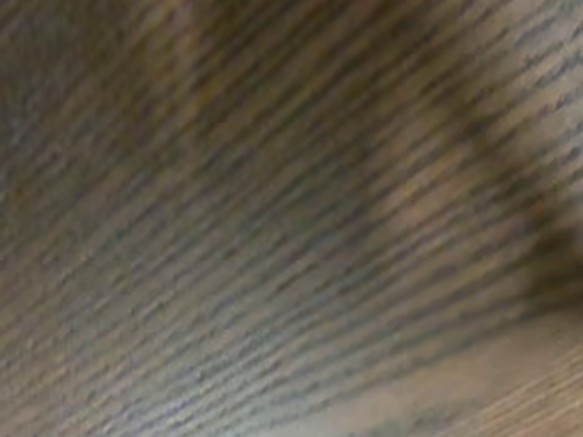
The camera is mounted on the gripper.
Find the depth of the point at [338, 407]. 12.8 cm
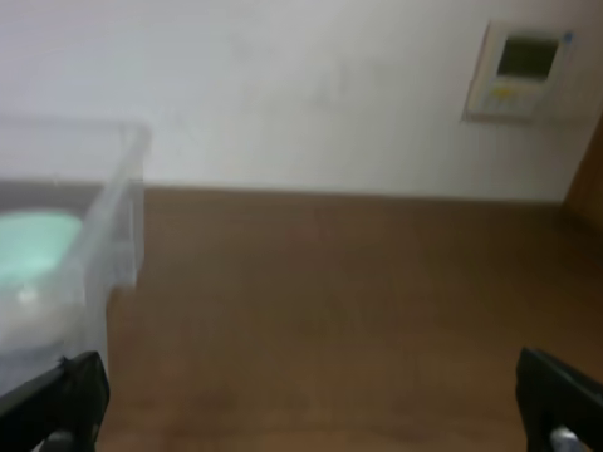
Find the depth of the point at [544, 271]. 49.5 cm
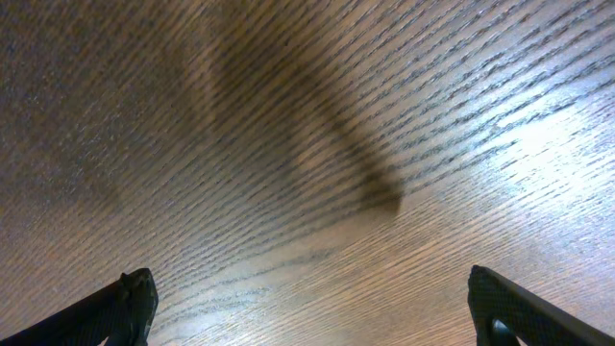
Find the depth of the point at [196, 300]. 14.7 cm
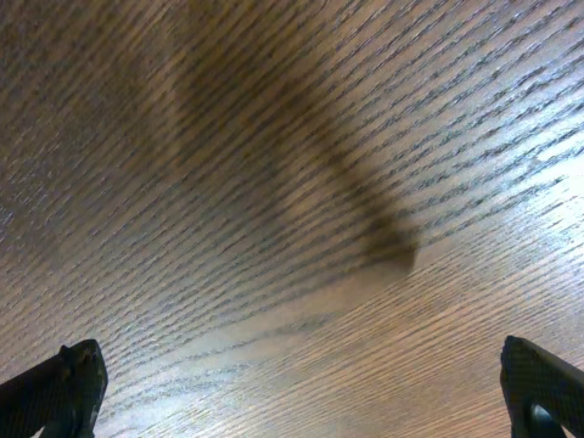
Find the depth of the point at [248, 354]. 13.8 cm
